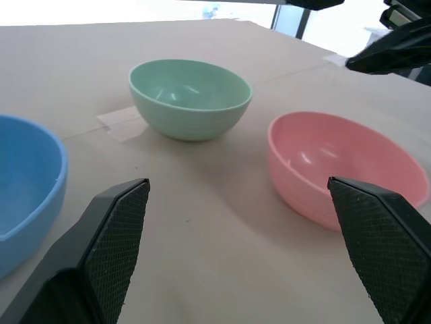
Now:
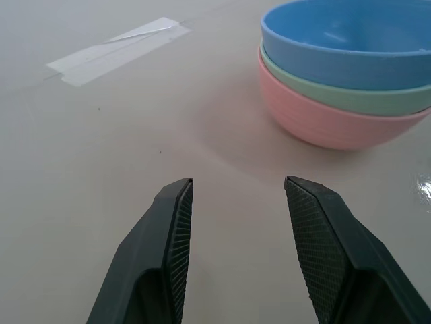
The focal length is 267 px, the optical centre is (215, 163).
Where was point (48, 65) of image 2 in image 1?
[102, 114]
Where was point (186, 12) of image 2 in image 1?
hidden
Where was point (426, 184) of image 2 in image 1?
out of view
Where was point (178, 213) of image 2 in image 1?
on the gripper
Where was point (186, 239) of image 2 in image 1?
on the gripper
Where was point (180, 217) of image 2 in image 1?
on the gripper
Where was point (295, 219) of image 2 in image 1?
on the gripper
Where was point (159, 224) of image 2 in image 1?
on the gripper
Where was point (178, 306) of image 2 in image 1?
on the gripper
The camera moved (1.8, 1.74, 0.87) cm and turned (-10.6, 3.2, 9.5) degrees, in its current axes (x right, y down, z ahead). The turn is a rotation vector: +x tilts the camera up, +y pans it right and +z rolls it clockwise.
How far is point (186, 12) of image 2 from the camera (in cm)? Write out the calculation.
Same point in image 1: hidden, so can't triangulate
Estimated depth ≈ 40.5 cm
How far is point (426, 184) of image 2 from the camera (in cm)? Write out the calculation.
Same point in image 1: out of view, so can't triangulate
Estimated depth ≈ 19.2 cm
